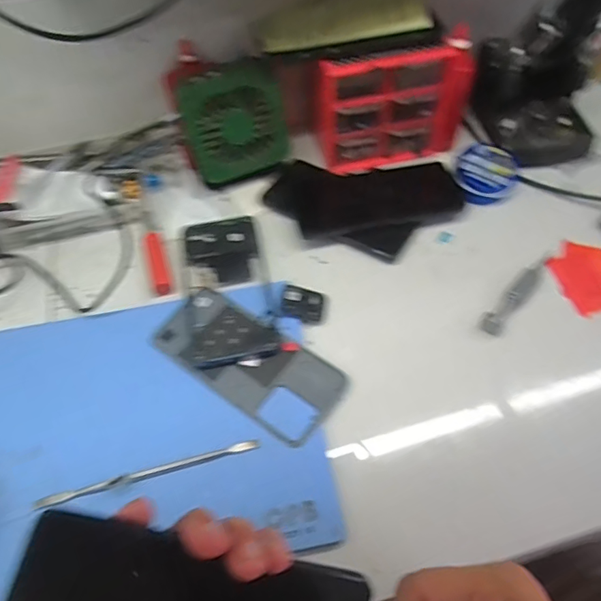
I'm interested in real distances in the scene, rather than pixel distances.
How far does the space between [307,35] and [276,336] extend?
28.3cm

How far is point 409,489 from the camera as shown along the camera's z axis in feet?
2.43

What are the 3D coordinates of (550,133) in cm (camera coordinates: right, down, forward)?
(27.2, -18.2, 55.0)

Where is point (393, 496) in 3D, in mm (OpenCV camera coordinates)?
(138, 290, 749)

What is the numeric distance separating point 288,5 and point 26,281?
353mm

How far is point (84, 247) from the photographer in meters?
0.51

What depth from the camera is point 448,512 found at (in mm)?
724

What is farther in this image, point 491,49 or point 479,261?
point 491,49

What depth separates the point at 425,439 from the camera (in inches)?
28.65

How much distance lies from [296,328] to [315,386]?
0.184 ft

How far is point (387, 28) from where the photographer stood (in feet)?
1.52

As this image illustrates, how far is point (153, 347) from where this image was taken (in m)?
0.43

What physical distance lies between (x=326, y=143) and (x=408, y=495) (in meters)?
0.52

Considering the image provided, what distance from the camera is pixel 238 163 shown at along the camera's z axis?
0.51 m

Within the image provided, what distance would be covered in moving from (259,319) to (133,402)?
122 mm

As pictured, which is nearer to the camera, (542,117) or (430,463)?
(542,117)

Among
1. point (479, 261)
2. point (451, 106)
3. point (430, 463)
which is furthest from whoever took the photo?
point (430, 463)

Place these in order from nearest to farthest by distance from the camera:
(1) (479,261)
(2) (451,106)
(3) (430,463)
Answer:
(1) (479,261), (2) (451,106), (3) (430,463)

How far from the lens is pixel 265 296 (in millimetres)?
447

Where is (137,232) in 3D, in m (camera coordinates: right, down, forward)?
(-0.162, -0.068, 0.505)

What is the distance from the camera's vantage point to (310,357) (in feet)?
1.36

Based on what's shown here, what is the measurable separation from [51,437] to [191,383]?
11.3cm
